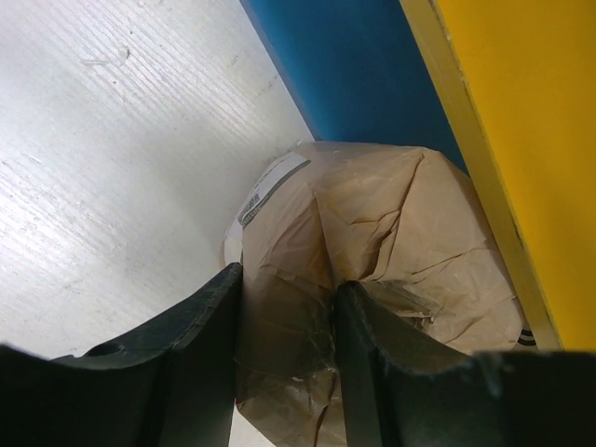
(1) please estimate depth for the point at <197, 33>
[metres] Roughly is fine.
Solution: 0.20 metres
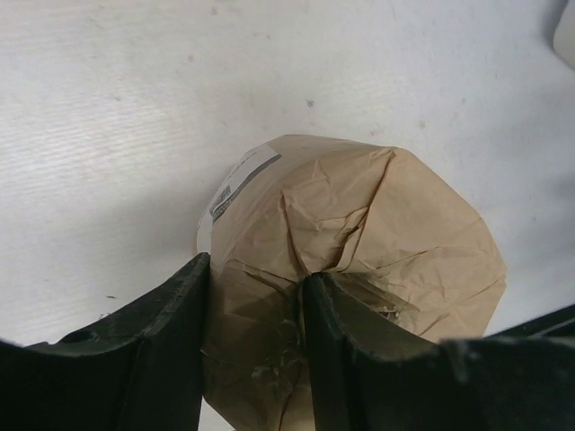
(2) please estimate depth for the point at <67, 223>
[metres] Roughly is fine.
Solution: 0.23 metres
